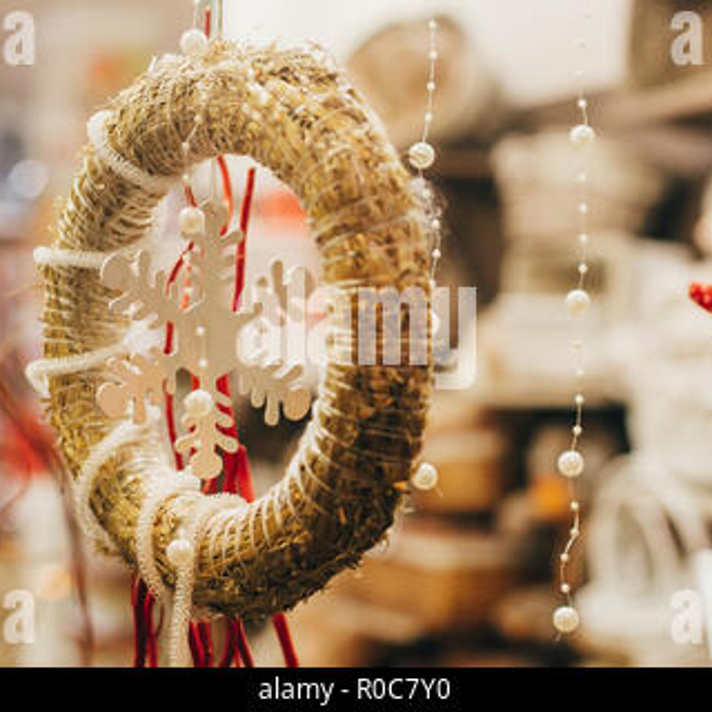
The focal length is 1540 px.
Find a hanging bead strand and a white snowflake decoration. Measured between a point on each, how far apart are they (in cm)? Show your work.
Hanging bead strand: pixel (421, 165), depth ≈ 66.7 cm
White snowflake decoration: pixel (203, 341), depth ≈ 66.0 cm
Offset in the image plane ≈ 12.0 cm
Depth offset = 66.7 - 66.0 = 0.7 cm
Total distance = sqrt(offset in the image plane^2 + depth offset^2) = sqrt(12.0^2 + 0.7^2) = 12.0 cm
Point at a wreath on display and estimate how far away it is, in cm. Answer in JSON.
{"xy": [212, 321], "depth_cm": 65.8}
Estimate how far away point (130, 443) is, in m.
0.694
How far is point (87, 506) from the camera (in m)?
0.685
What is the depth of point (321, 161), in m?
0.607
